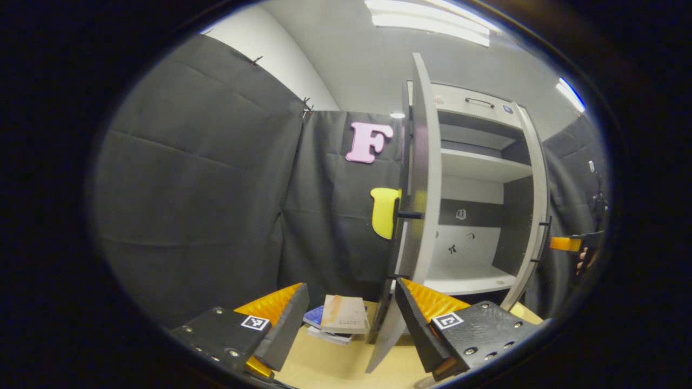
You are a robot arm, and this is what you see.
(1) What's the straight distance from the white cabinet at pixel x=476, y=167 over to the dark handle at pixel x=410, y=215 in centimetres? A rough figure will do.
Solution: 48 cm
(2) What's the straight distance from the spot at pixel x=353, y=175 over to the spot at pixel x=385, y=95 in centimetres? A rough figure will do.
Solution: 200 cm
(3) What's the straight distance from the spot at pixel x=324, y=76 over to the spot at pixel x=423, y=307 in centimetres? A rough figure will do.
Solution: 271 cm
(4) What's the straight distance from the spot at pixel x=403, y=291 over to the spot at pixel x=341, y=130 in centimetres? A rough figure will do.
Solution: 120 cm
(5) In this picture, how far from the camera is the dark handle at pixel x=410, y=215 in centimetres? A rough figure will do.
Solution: 22 cm
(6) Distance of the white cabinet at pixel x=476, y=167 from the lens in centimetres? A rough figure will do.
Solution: 48 cm
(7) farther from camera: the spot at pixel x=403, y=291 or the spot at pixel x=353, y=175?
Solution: the spot at pixel x=353, y=175
